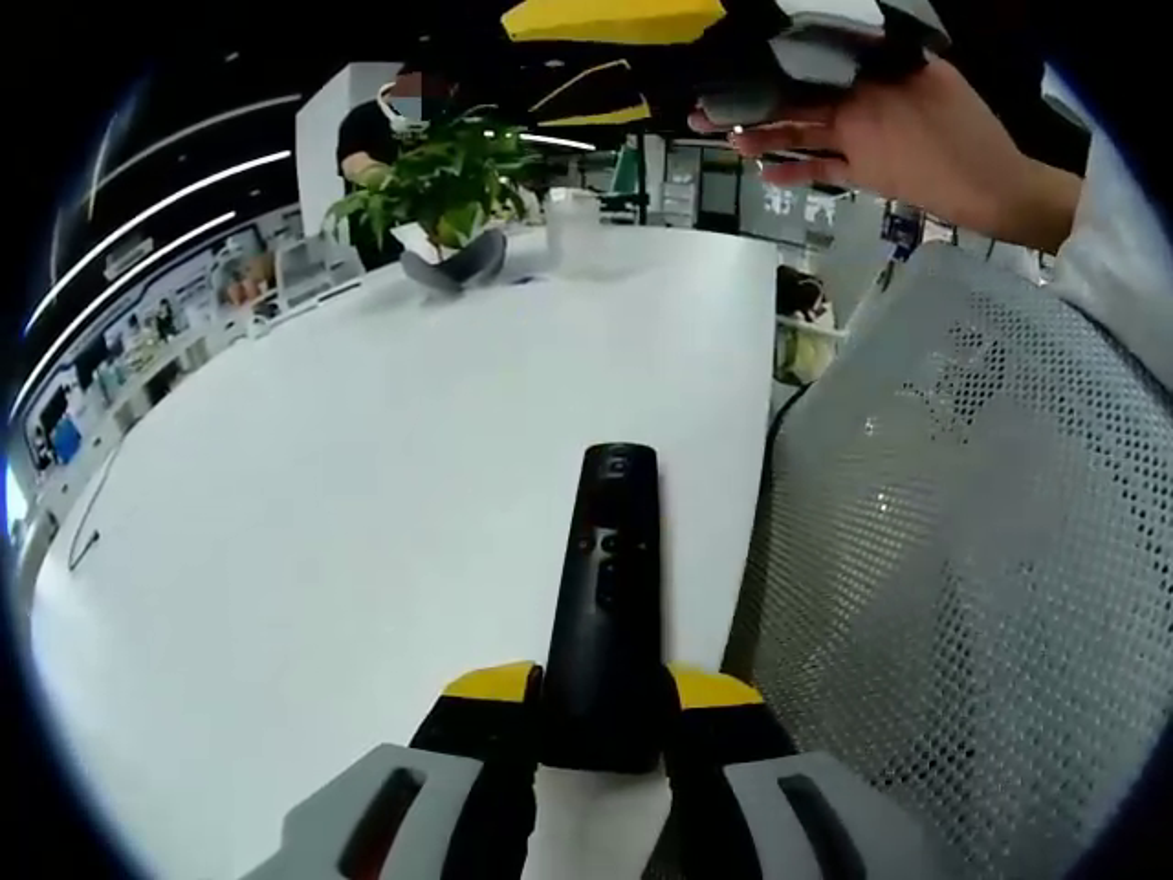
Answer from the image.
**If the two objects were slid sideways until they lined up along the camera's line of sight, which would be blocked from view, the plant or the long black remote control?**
the plant

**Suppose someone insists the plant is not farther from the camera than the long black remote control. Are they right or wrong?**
wrong

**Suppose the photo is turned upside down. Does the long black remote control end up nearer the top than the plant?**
yes

